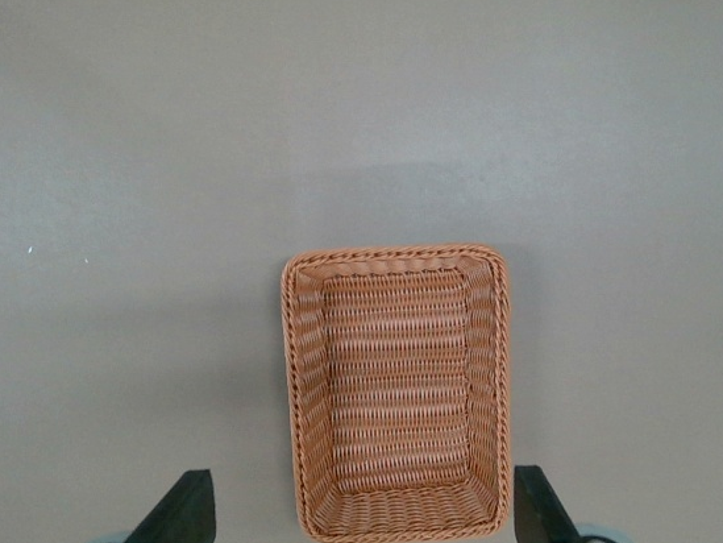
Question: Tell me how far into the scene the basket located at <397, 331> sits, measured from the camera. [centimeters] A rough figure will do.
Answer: Looks like 61 centimeters.

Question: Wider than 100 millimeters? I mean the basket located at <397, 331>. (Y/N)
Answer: Y

